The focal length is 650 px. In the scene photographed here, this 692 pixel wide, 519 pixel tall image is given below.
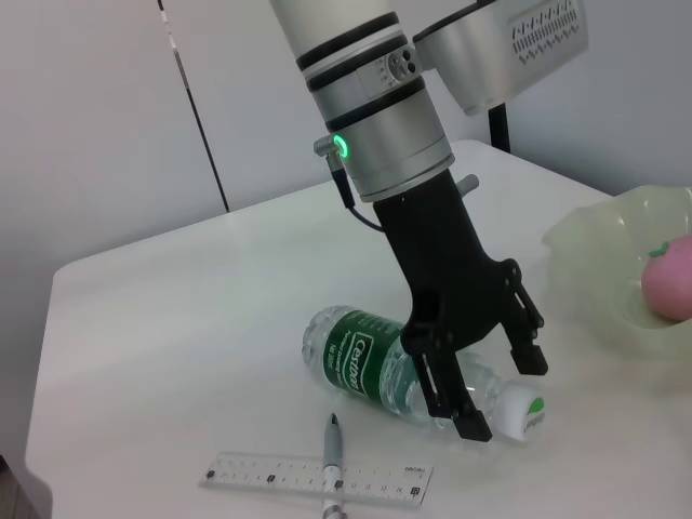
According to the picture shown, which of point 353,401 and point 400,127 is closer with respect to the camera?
point 400,127

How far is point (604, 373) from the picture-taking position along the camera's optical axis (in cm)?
45.4

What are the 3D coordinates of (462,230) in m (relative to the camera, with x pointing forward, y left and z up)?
(0.338, -0.056, 0.016)

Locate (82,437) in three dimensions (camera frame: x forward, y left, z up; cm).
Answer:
(50.8, 20.8, -13.6)

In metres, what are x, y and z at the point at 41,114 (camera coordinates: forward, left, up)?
(0.759, 0.358, 0.169)

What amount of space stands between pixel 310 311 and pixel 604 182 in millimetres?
387

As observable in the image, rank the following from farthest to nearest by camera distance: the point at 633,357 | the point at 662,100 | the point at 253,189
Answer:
1. the point at 253,189
2. the point at 662,100
3. the point at 633,357

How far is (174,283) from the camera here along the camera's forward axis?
0.71 meters

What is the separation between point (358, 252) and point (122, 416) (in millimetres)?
286

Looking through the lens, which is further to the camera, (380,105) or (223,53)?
(223,53)

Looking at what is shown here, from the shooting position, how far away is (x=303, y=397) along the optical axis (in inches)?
19.52

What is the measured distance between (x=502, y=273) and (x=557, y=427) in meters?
0.13

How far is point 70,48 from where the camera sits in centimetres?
74.3

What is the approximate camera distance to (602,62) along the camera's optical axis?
0.69 metres

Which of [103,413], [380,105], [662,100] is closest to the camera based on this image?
[380,105]

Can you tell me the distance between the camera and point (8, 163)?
2.516 ft

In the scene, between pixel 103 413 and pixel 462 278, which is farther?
pixel 103 413

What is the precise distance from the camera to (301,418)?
0.47m

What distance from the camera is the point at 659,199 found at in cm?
55.7

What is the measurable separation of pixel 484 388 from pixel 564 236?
0.18 metres

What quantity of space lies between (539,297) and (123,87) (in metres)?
0.54

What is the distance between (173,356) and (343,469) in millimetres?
233

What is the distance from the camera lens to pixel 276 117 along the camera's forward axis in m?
0.86
